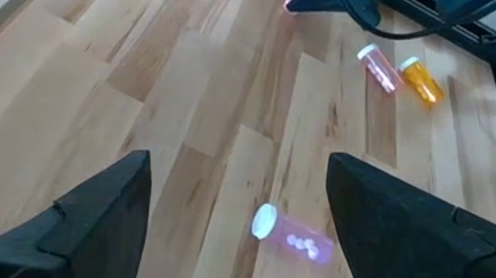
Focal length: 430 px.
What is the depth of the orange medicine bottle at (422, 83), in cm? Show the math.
Actual size ≈ 6.3 cm
Edge pixels: (405, 60), (437, 102)
Size in pixels = √((437 − 405)² + (102 − 60)²) = 53 px
Distance = focal length × actual size / size in pixels = 430 × 6.3 / 53 = 51.1 cm
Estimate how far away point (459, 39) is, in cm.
65.4
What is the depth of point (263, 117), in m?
0.418
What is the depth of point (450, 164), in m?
0.488
